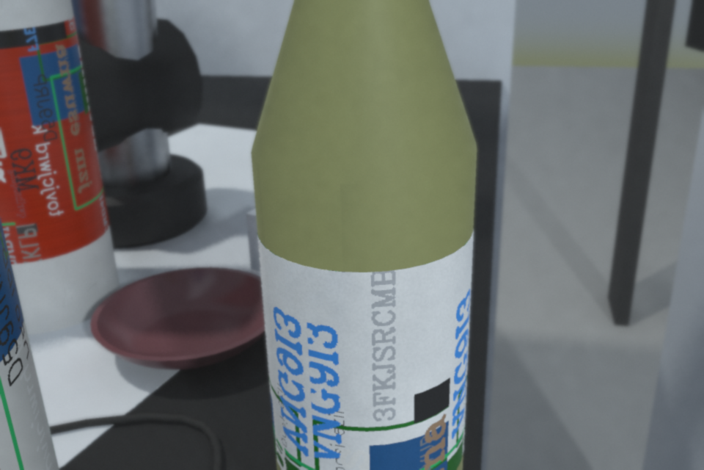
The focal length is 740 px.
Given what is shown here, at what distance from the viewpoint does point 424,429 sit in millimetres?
205

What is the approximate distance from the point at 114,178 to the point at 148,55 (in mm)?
80

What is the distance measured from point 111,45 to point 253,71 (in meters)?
0.526

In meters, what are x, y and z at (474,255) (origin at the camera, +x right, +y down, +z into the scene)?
(0.075, 0.012, 0.454)

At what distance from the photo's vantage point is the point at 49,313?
378mm

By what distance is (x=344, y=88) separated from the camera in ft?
0.559

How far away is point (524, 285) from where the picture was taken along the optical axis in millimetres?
1960

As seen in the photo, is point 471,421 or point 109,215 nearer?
point 471,421

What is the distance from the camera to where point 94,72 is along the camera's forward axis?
429mm

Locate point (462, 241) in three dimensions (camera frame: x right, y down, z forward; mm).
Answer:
(29, 2, 192)

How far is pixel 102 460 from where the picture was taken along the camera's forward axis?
0.292 metres

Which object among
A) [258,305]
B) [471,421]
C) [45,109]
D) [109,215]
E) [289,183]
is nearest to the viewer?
[289,183]

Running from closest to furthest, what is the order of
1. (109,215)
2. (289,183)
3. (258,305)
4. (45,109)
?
(289,183), (45,109), (258,305), (109,215)

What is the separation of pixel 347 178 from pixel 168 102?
0.326 meters

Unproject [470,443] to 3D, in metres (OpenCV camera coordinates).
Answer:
(0.047, 0.083, 0.296)

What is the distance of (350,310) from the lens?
0.185 meters

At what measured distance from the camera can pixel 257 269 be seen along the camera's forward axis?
17.30 inches

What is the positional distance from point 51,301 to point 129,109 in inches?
5.20

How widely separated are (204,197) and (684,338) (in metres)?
0.667

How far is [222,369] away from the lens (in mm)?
348

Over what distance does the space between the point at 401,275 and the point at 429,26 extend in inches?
2.36

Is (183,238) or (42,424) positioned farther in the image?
(183,238)

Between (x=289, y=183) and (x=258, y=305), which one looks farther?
(x=258, y=305)
